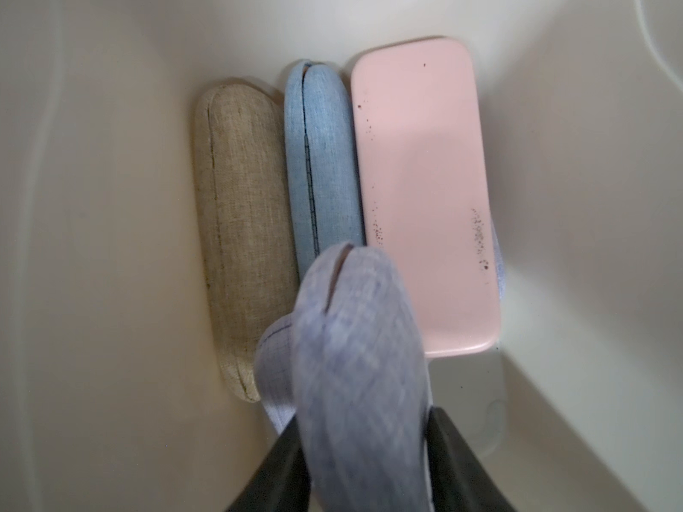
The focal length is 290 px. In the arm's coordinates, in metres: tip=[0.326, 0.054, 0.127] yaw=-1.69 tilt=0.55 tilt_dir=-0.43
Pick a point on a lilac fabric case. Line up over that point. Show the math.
Lilac fabric case: pixel (357, 333)
Where the gripper would land: (376, 419)
Offset right in the picture: about -0.010 m
Offset up in the picture: about 0.031 m
Picture right, in the arm's axes = (cos(yaw), sin(yaw)) = (cos(-1.69), sin(-1.69)) = (-0.119, -0.993)
Picture up, in the arm's axes = (-sin(yaw), cos(yaw)) = (0.993, -0.119)
Move = offset right * picture right + offset up * picture up = -0.010 * (-0.119, -0.993) + 0.031 * (0.993, -0.119) = (0.032, 0.006) m
New position = tip + move = (0.326, 0.054) + (0.032, 0.006) = (0.358, 0.060) m
Length of the move = sqrt(0.032^2 + 0.006^2) = 0.033 m
Already lined up (within 0.02 m)? 0.033 >= 0.02, so no
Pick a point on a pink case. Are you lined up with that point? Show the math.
Pink case: pixel (419, 177)
Where the gripper would land: (376, 419)
Offset right in the picture: about 0.032 m
Offset up in the picture: about 0.094 m
Picture right, in the arm's axes = (cos(yaw), sin(yaw)) = (cos(-1.69), sin(-1.69)) = (-0.119, -0.993)
Picture up, in the arm's axes = (-sin(yaw), cos(yaw)) = (0.993, -0.119)
Move = offset right * picture right + offset up * picture up = 0.032 * (-0.119, -0.993) + 0.094 * (0.993, -0.119) = (0.090, -0.043) m
New position = tip + move = (0.326, 0.054) + (0.090, -0.043) = (0.416, 0.011) m
Length of the move = sqrt(0.090^2 + (-0.043)^2) = 0.100 m
Lined up (within 0.02 m)? 0.100 >= 0.02, so no
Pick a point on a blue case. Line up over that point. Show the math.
Blue case: pixel (322, 155)
Where the gripper would land: (376, 419)
Offset right in the picture: about -0.020 m
Offset up in the picture: about 0.100 m
Picture right, in the arm's axes = (cos(yaw), sin(yaw)) = (cos(-1.69), sin(-1.69)) = (-0.119, -0.993)
Picture up, in the arm's axes = (-sin(yaw), cos(yaw)) = (0.993, -0.119)
Move = offset right * picture right + offset up * picture up = -0.020 * (-0.119, -0.993) + 0.100 * (0.993, -0.119) = (0.102, 0.008) m
New position = tip + move = (0.326, 0.054) + (0.102, 0.008) = (0.428, 0.062) m
Length of the move = sqrt(0.102^2 + 0.008^2) = 0.102 m
Already lined up (within 0.02 m)? 0.102 >= 0.02, so no
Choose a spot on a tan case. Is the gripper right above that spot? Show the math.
Tan case: pixel (242, 221)
Where the gripper would land: (376, 419)
Offset right in the picture: about -0.056 m
Offset up in the picture: about 0.068 m
Picture right, in the arm's axes = (cos(yaw), sin(yaw)) = (cos(-1.69), sin(-1.69)) = (-0.119, -0.993)
Picture up, in the arm's axes = (-sin(yaw), cos(yaw)) = (0.993, -0.119)
Move = offset right * picture right + offset up * picture up = -0.056 * (-0.119, -0.993) + 0.068 * (0.993, -0.119) = (0.074, 0.048) m
New position = tip + move = (0.326, 0.054) + (0.074, 0.048) = (0.400, 0.102) m
Length of the move = sqrt(0.074^2 + 0.048^2) = 0.088 m
Lined up (within 0.02 m)? 0.088 >= 0.02, so no
